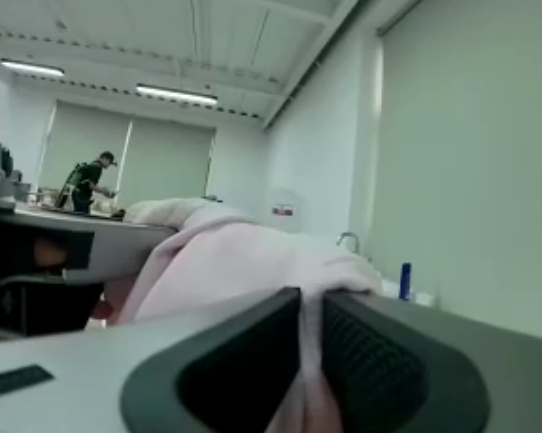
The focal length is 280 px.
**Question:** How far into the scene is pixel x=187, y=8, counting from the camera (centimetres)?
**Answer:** 230.0 cm

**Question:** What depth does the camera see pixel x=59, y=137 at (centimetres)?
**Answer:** 465.6 cm

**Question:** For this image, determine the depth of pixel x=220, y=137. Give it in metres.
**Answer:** 4.658 m

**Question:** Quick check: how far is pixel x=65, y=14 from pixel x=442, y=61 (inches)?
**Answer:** 152.9 in

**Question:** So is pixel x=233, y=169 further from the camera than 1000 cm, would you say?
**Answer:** No

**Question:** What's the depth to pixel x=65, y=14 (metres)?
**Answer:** 2.463 m

